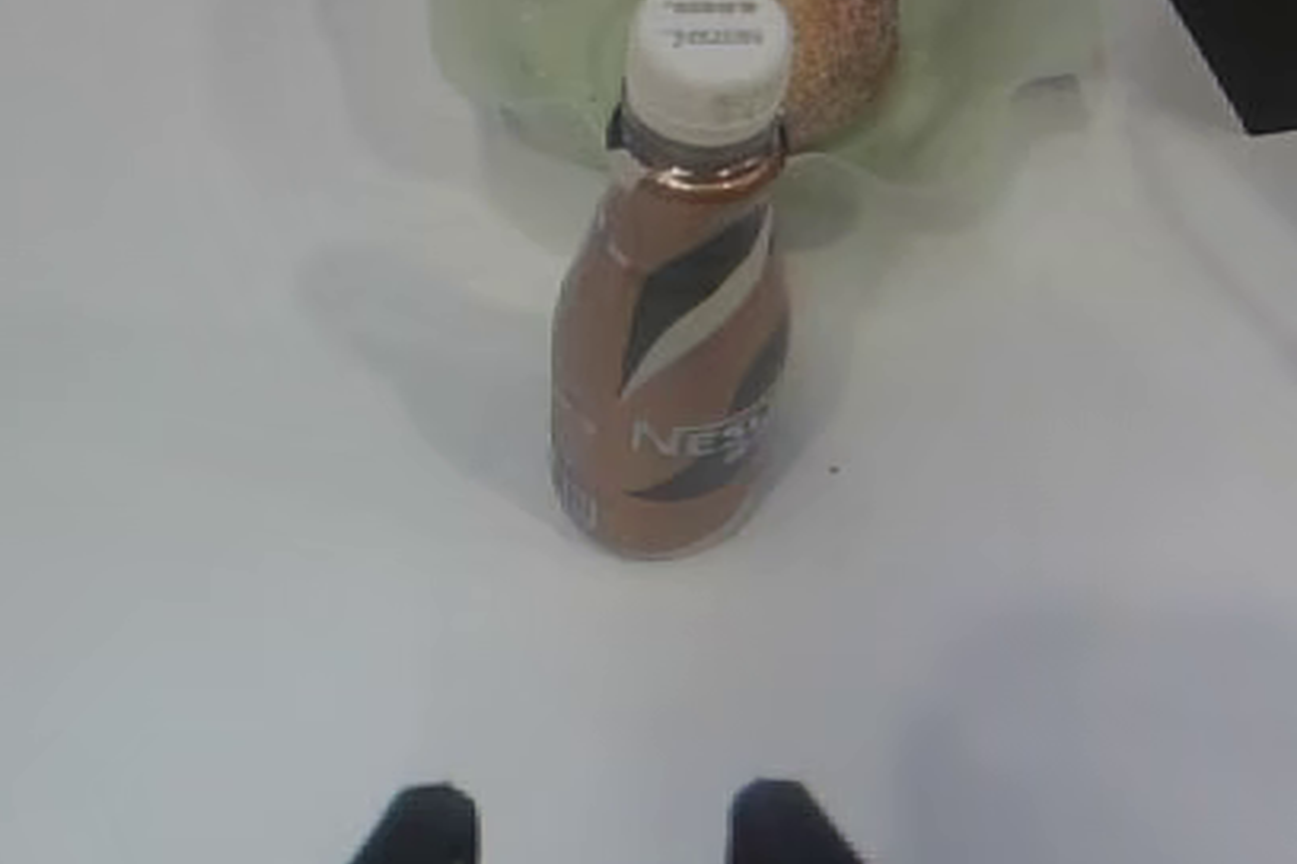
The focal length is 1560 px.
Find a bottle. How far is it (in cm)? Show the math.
Position in the image: (673, 310)
Edge pixels: (585, 247), (785, 287)
Size in the image = √((785 - 585)² + (287 - 247)²) = 204 px
Actual size ≈ 4.6 cm
Distance from the camera = focal length · actual size / size in the image = 1560 · 4.6 / 204 = 35.2 cm
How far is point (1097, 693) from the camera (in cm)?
40.9
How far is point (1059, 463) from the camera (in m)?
0.448
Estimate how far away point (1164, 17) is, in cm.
55.4
